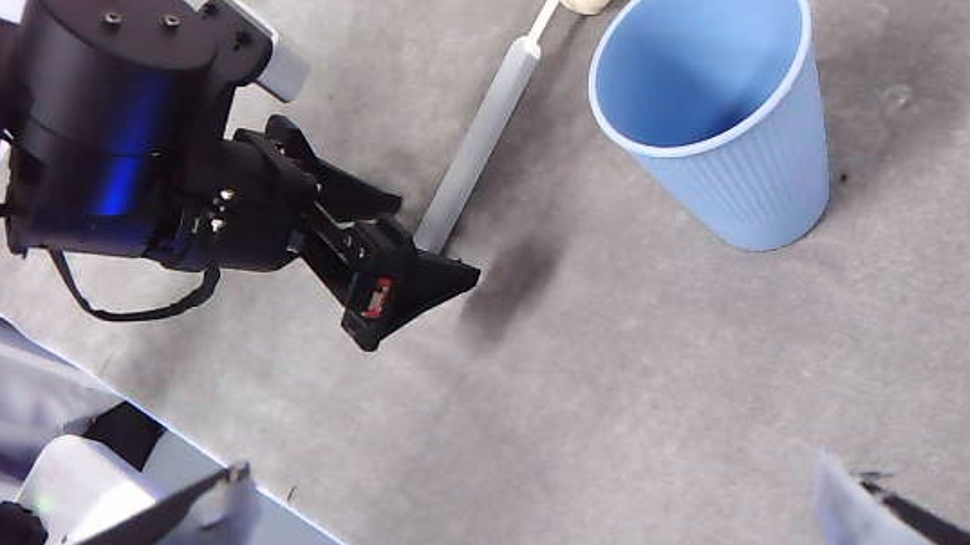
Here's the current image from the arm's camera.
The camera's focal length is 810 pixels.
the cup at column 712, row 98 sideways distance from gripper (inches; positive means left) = -3
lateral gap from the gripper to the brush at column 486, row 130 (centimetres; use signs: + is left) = 3
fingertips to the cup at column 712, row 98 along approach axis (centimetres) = 26
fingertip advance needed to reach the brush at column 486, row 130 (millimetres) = 365
